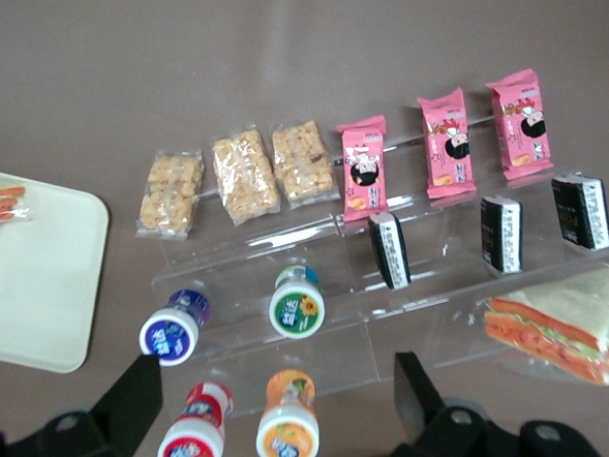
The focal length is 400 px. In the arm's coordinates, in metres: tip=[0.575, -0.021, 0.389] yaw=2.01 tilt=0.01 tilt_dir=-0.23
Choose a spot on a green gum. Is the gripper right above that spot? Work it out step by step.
Green gum: at (297, 302)
Where the gripper would land: (303, 218)
Gap right in the image ~ -0.004 m
Gap up in the image ~ -0.063 m
Image right, in the arm's axes = (cos(yaw), sin(yaw)) = (cos(2.01), sin(2.01)) = (-0.425, 0.905)
Image up, in the arm's axes = (-sin(yaw), cos(yaw)) = (-0.905, -0.425)
Move = gap right * image right + gap up * image up = -0.004 * (-0.425, 0.905) + (-0.063) * (-0.905, -0.425) = (0.059, 0.023) m
Goal = tip + move = (0.575, -0.021) + (0.059, 0.023) = (0.634, 0.002) m
Distance to move = sqrt(0.059**2 + 0.023**2) = 0.063 m
Lined up (within 0.02 m)? 0.063 >= 0.02, so no
